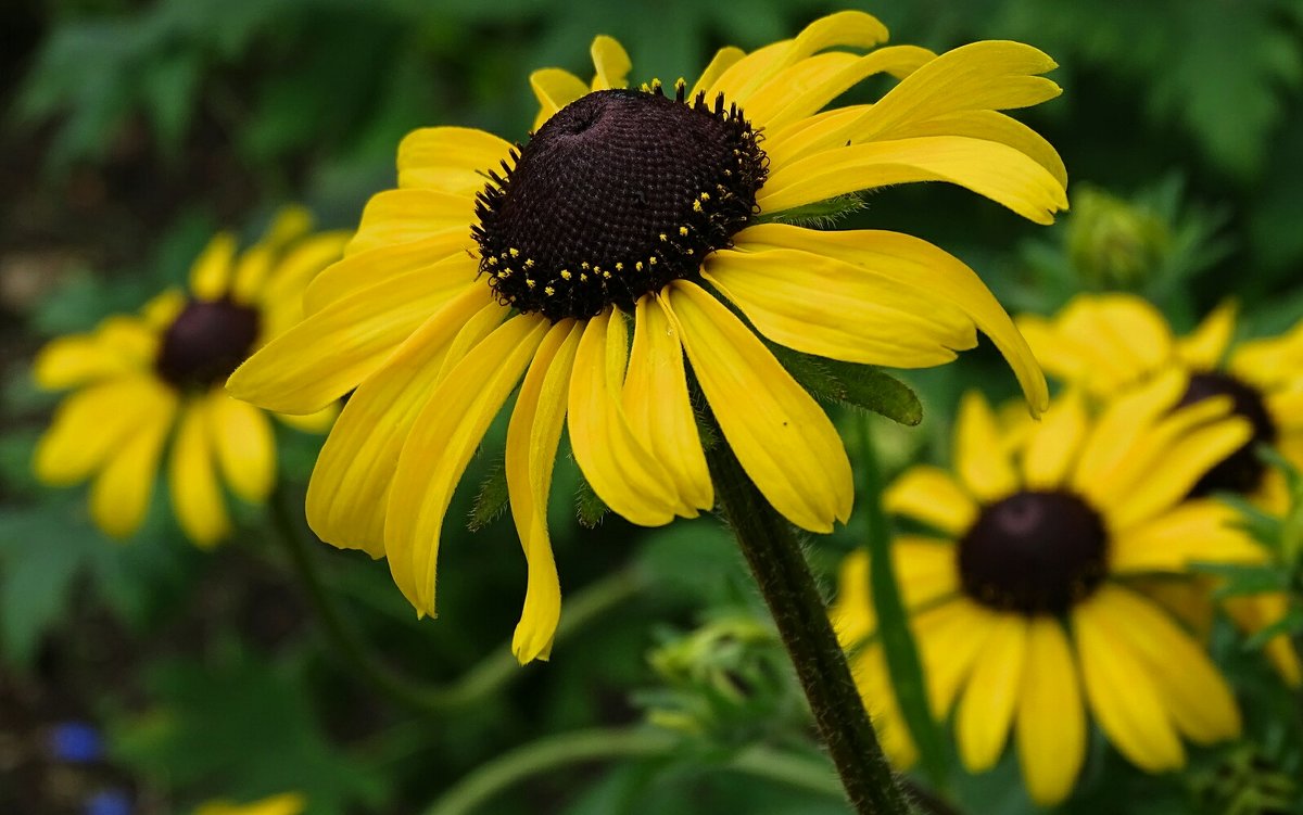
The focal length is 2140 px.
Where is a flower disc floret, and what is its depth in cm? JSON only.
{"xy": [617, 201], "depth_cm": 14.3}
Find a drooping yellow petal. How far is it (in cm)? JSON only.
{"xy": [539, 483], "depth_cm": 13.6}
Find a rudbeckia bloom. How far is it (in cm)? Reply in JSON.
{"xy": [659, 266], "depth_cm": 14.1}
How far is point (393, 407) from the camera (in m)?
0.144
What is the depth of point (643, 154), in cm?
14.5
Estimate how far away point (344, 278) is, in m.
0.150
